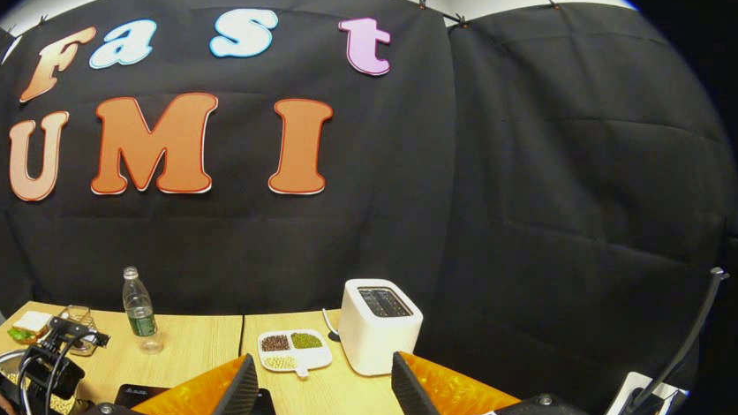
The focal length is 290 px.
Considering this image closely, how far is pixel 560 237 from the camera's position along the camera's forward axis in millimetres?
621

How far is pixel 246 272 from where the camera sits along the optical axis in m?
0.650

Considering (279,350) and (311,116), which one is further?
(311,116)

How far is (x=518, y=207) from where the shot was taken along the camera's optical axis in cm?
73.2

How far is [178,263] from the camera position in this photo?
56.0cm

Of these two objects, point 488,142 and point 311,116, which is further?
point 488,142

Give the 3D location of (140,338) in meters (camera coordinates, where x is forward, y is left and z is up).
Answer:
(0.390, 0.477, -0.313)

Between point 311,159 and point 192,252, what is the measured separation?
391mm

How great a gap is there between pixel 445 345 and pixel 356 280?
0.512m

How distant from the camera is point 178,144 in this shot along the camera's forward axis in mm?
505

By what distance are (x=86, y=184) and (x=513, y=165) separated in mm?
1137

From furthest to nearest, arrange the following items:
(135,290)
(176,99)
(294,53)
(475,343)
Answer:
1. (475,343)
2. (294,53)
3. (176,99)
4. (135,290)

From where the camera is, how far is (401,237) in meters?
0.857

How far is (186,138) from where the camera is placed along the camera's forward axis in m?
0.511

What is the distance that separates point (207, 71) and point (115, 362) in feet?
2.606

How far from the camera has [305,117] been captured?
0.642 metres

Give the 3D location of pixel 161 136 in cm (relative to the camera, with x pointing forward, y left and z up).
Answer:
(48.2, 44.3, 19.5)

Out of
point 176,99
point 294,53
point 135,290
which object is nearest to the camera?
point 135,290

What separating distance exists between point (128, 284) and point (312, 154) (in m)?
0.544

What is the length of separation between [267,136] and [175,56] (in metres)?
0.350

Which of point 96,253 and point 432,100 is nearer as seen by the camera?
point 96,253

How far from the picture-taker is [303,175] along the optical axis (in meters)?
0.670

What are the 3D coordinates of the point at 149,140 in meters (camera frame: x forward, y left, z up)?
(0.470, 0.471, 0.186)
